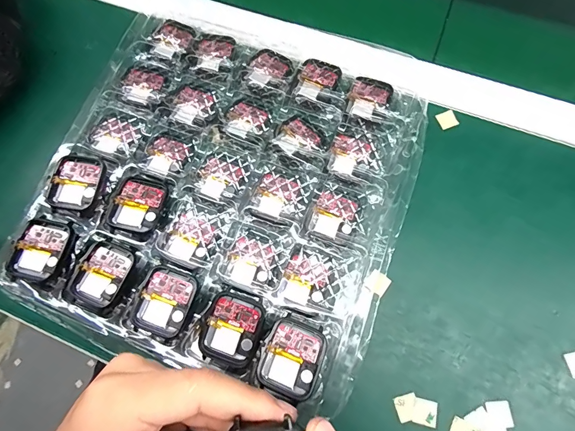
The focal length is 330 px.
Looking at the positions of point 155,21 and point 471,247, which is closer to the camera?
point 471,247

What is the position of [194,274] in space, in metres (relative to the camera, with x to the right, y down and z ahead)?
(-0.067, 0.042, 0.237)

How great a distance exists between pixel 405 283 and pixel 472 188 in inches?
3.92

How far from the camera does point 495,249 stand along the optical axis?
0.267 m

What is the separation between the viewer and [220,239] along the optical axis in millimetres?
251

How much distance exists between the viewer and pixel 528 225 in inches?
10.70

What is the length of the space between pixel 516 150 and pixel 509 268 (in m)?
0.102

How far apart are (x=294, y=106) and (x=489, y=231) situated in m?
0.186

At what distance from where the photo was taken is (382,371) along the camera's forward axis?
243 millimetres

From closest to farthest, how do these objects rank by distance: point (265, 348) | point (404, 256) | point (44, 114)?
point (265, 348), point (404, 256), point (44, 114)

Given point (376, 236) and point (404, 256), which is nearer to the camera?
point (376, 236)

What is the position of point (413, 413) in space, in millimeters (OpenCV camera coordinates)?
(85, 134, 235)

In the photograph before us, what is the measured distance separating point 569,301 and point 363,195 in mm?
168

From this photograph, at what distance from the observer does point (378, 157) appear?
26.6cm

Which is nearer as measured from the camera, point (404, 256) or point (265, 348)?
point (265, 348)

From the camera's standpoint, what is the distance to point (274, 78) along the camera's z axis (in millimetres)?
292

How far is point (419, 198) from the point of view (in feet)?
0.921

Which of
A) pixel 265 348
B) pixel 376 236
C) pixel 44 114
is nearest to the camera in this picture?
pixel 265 348

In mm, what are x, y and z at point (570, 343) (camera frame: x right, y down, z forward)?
(200, 91, 247)

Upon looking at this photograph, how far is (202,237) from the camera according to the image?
0.819 feet

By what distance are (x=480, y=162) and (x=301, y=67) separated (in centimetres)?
17.4

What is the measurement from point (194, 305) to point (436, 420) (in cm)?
18.1

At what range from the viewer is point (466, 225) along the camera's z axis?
27.3 cm
